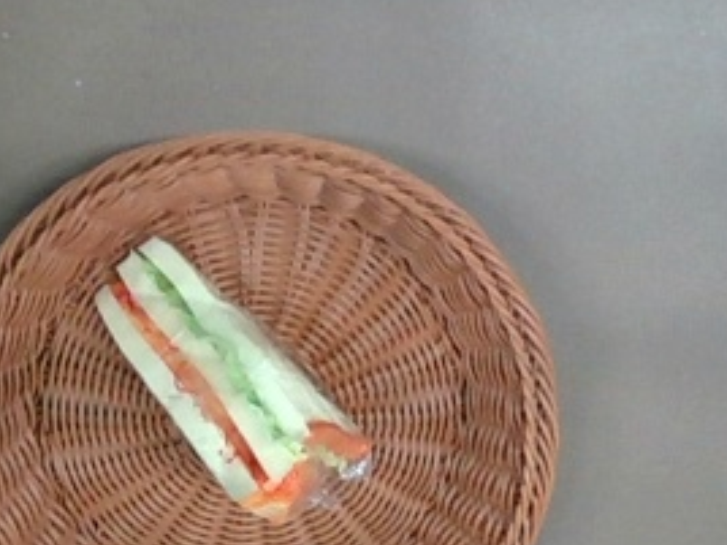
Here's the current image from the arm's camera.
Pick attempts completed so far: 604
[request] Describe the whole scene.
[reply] A round brown wicker basket sits on a plain grey surface, partly cut off by the left and bottom edges of the photo. Inside it lies a white-bread sandwich with green and reddish-orange fillings. The rest of the surface is empty.
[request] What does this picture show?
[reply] It shows a sandwich lying in a round woven basket on a grey surface.
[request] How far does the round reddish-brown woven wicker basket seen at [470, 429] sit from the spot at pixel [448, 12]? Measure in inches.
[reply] 8.3
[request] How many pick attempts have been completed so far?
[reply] 604 pick attempts
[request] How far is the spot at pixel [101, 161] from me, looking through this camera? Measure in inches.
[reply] 20.4
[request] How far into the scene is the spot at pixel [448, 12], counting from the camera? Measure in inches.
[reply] 20.5
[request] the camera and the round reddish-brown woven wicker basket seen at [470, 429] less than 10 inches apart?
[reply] No.
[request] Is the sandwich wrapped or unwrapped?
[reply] It is wrapped in clear plastic.
